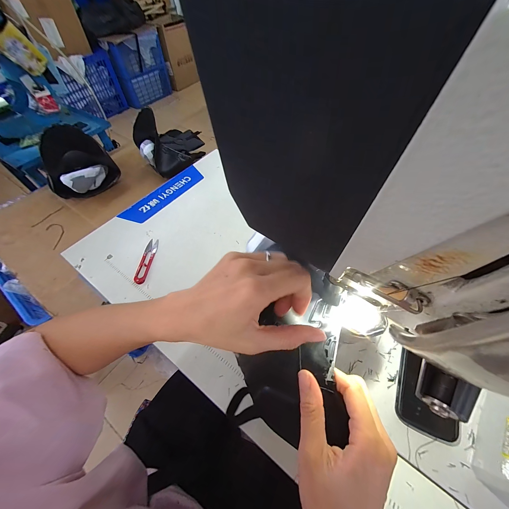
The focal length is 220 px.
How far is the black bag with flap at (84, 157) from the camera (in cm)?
75.4
